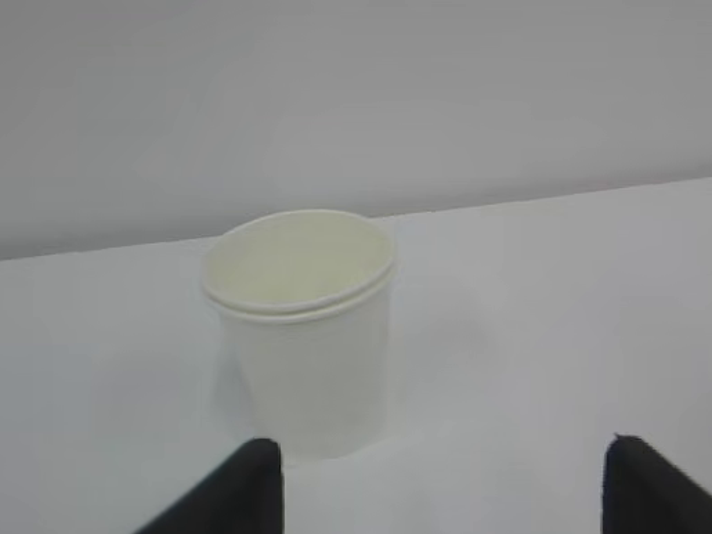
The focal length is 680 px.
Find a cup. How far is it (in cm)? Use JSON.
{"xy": [300, 332], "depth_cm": 23.5}
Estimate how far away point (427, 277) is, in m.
0.393
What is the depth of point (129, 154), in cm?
42.5
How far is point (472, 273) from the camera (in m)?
0.396
